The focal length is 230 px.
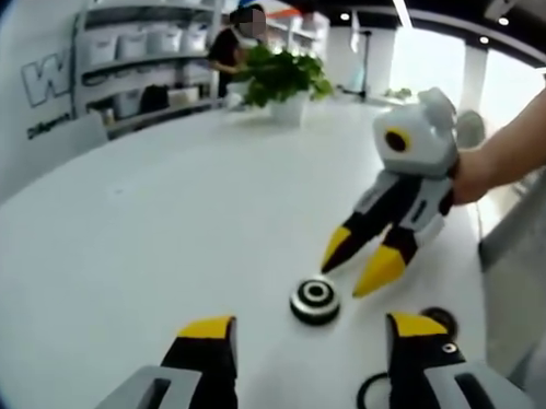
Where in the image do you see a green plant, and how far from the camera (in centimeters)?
(277, 77), 70.6 centimeters

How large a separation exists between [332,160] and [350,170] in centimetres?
6.1

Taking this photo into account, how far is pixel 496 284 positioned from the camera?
0.581 feet

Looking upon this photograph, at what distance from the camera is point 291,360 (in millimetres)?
146

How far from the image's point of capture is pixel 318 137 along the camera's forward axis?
0.66 metres

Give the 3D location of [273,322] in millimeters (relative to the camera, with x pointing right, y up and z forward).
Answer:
(-3, -97, 177)

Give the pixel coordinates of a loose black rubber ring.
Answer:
(371, 399)

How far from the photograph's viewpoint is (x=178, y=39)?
1.64m

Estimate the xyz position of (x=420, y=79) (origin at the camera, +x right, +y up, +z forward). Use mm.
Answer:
(2949, 2669, 3607)

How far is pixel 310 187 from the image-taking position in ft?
1.25

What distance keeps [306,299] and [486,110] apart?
217.26 inches

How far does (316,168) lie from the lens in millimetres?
447

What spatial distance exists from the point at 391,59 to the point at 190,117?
474.5 cm

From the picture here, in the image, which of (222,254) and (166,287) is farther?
(222,254)

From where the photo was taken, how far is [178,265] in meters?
0.23

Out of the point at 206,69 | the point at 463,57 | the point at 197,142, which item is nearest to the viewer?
the point at 197,142

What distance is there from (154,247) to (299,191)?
0.755 ft

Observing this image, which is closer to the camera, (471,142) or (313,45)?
(471,142)

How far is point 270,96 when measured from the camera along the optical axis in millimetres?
753
